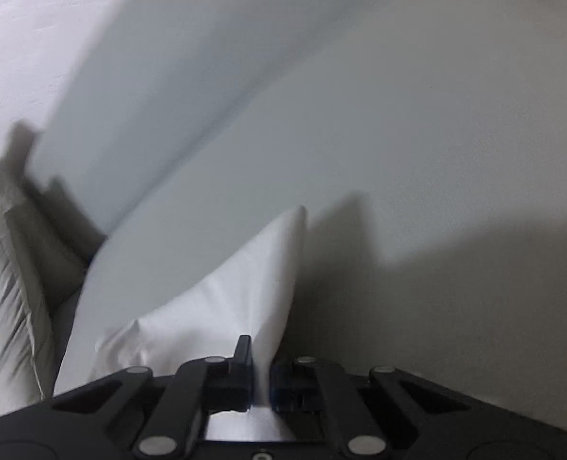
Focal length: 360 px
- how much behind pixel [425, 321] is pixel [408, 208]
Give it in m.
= 0.036
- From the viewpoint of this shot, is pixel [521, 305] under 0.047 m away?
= No
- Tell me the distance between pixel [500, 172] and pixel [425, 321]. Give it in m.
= 0.069
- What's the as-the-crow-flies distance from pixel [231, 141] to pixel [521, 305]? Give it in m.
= 0.315
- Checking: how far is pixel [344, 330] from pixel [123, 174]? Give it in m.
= 0.538
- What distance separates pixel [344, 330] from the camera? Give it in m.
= 0.142
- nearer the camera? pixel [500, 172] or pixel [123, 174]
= pixel [500, 172]
